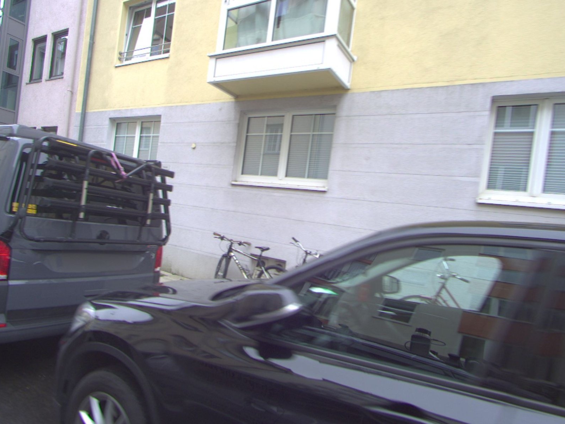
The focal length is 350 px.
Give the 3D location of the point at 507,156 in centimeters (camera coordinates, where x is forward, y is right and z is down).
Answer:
(446, 282, -67)

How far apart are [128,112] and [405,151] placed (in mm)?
6297

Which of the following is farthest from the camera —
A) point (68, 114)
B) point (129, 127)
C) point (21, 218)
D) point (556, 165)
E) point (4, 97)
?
point (4, 97)

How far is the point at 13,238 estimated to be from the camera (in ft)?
8.54

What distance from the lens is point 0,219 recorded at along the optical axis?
2.50 meters

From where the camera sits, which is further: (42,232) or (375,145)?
(375,145)

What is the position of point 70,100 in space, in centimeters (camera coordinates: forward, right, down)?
(928, -568, -287)

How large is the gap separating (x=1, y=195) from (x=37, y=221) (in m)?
0.30

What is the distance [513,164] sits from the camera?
4405 mm

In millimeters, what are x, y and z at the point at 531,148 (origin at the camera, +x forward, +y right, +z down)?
(4318, 3017, -741)

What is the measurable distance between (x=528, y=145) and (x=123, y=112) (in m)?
7.84

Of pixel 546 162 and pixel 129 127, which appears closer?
pixel 546 162

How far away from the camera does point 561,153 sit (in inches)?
165

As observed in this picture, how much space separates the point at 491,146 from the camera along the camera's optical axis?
451 centimetres

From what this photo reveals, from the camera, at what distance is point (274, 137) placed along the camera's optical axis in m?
6.18

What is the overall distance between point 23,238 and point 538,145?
214 inches

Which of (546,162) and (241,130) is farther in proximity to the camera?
(241,130)

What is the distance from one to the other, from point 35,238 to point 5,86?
1223cm

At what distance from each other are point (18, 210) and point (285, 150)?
414cm

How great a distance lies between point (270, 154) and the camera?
622 cm

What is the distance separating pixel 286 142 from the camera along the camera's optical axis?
601cm

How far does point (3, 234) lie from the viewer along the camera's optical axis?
8.49 ft

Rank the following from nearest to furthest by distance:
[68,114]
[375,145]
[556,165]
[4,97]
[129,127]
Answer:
[556,165], [375,145], [129,127], [68,114], [4,97]
